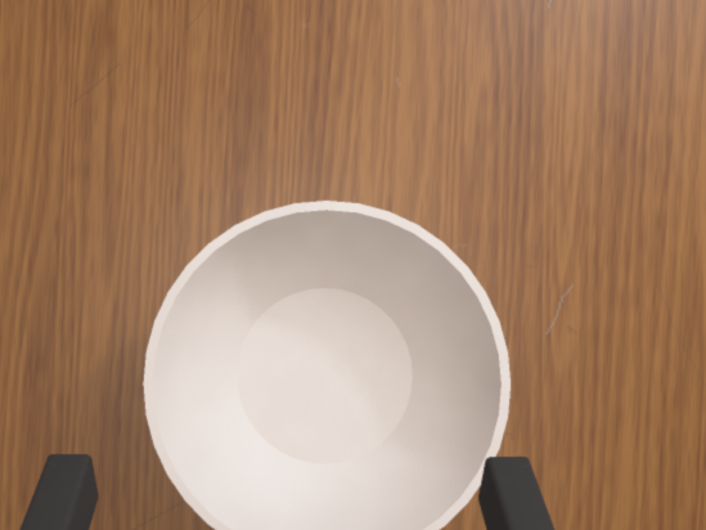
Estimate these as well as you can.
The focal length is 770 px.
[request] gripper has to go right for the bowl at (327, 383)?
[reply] Yes.
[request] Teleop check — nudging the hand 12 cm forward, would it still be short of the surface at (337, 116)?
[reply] Yes.
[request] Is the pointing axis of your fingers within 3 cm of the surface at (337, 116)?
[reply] Yes.
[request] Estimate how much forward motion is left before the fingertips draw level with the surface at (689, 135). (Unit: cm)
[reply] Approximately 17 cm.
